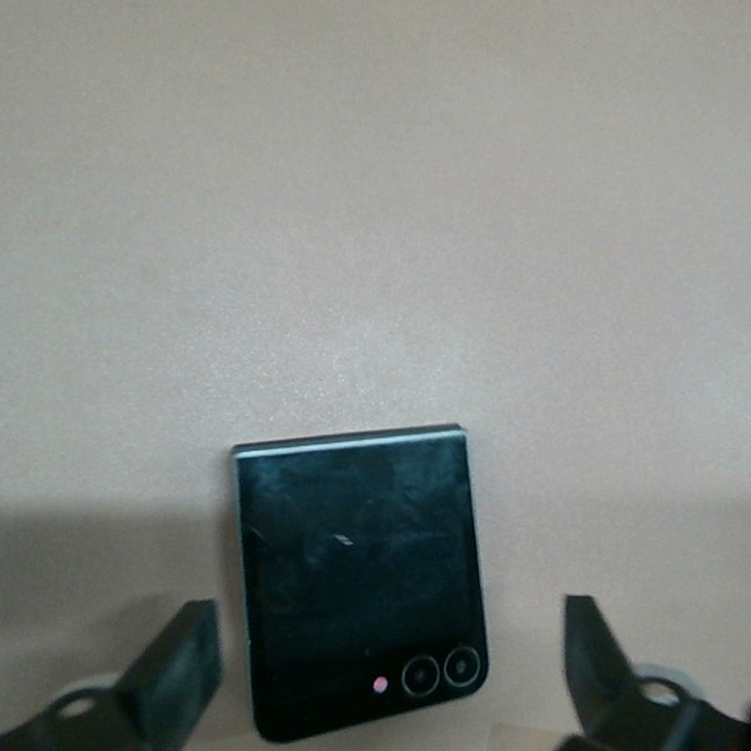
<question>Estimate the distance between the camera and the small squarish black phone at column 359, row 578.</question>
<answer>17.9 centimeters</answer>
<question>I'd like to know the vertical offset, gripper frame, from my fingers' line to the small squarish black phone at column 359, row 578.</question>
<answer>0.3 centimeters up</answer>
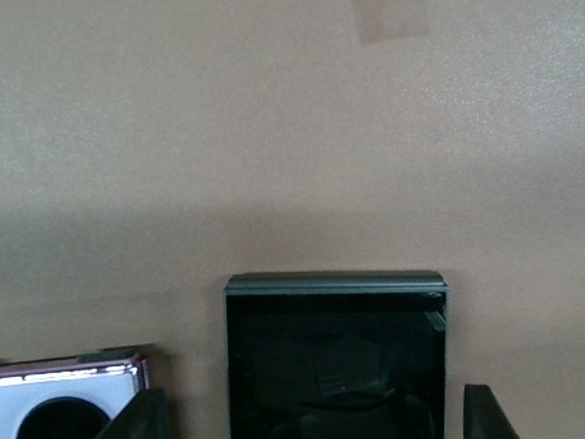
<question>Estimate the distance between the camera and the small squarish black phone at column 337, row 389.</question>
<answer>16.3 centimeters</answer>
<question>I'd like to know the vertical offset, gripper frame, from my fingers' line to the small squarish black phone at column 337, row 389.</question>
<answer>0.3 centimeters up</answer>
